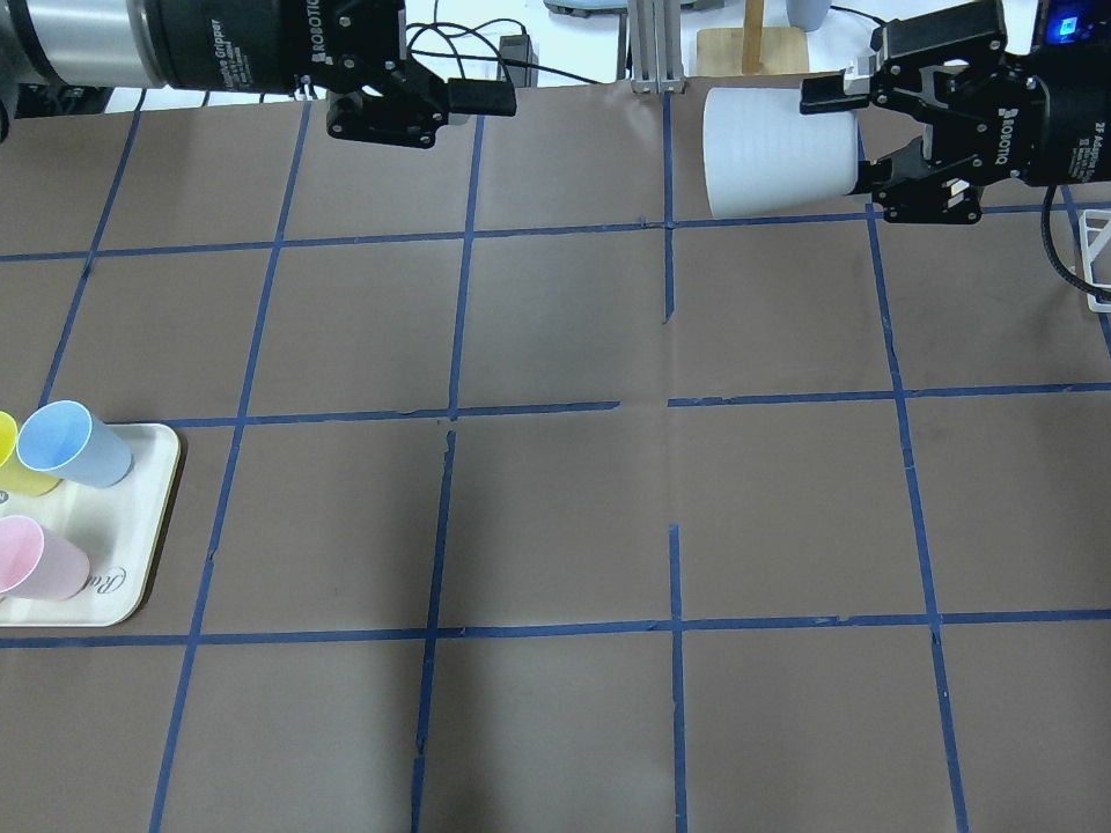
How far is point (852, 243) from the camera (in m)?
0.953
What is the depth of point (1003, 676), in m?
0.747
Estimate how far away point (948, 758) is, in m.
0.723
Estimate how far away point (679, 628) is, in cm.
78.1
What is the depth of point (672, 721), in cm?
75.0
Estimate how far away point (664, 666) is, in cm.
77.0
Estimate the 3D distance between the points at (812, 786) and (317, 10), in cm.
69.0
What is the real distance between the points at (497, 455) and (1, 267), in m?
0.702
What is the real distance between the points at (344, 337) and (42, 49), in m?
0.601
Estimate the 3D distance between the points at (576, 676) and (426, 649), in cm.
15.2
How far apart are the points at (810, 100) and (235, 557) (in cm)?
72.5
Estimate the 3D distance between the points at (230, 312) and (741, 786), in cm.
77.6
